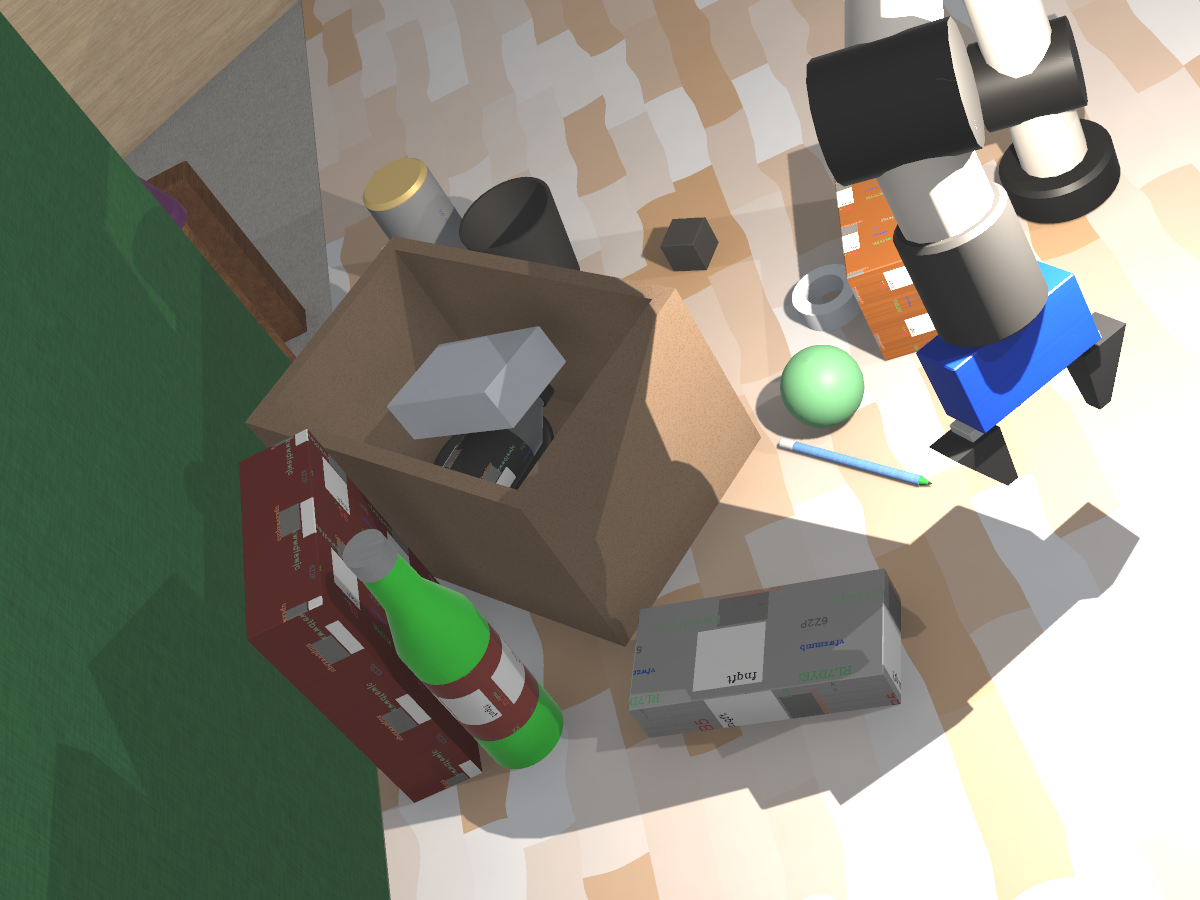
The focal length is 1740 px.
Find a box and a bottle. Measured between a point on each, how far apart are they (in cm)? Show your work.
Box: pixel (768, 655), depth ≈ 115.4 cm
Bottle: pixel (459, 656), depth ≈ 114.3 cm
Offset in the image plane ≈ 20.4 cm
Depth offset = 115.4 − 114.3 = 1.1 cm
Straight-line distance = √(offset in the image plane² + depth offset²) = √(20.4² + 1.1²) = 20.4 cm
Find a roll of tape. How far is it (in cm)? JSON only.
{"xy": [830, 310], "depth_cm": 136.4}
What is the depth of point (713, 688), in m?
1.157
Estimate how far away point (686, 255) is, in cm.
148.1
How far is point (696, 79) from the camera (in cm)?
167.3
